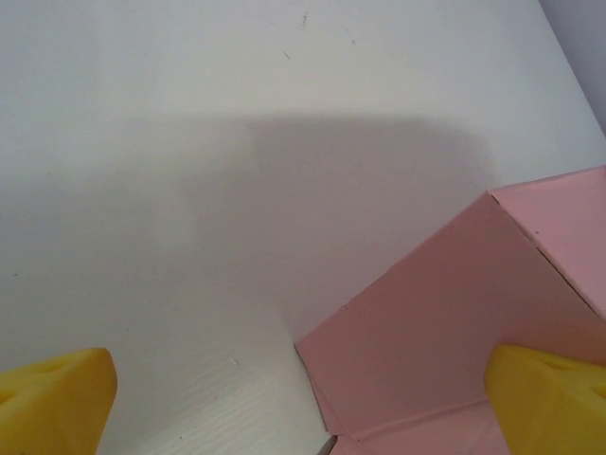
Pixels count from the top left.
distance camera to the point at (144, 126) (mm) = 143
Distance (the point at (144, 126), the point at (349, 357)) (mm) = 115
the point at (253, 391) depth value (mm) = 135
depth of the point at (362, 391) (mm) = 127
camera-to-point at (356, 255) distance (mm) = 185
extra camera distance the point at (300, 60) compared to the point at (403, 337) (mm) = 99
depth at the point at (349, 357) (mm) = 127
